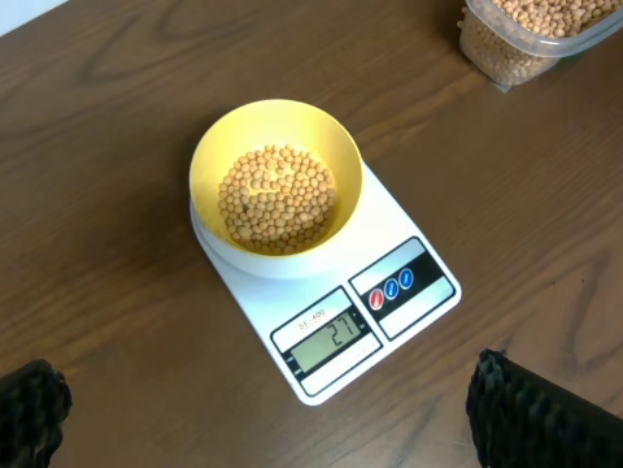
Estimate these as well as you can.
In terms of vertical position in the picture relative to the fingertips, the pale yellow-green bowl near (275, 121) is further up.
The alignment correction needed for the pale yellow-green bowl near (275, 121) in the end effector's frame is 0.5 centimetres to the right and 0.8 centimetres up.
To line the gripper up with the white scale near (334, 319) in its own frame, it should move 4.9 centimetres to the right and 12.6 centimetres down.
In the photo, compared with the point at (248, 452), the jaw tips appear higher.
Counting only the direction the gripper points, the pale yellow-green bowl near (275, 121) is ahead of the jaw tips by 25.6 centimetres.
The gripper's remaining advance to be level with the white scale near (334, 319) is 18.8 centimetres.
